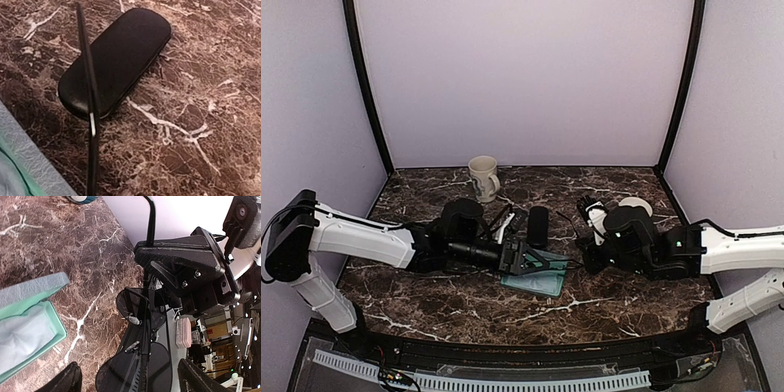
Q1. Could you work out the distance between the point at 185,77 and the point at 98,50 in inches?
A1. approx 4.3 inches

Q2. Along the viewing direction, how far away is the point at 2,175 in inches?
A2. About 9.6 inches from the camera.

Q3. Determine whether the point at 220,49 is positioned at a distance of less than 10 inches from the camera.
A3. nope

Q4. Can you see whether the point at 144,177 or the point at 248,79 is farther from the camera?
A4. The point at 248,79 is more distant.

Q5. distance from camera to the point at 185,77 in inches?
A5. It's 13.6 inches away.

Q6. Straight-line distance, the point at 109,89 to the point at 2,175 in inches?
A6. Close to 5.1 inches.

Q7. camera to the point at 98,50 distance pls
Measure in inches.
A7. I'd say 12.1 inches.

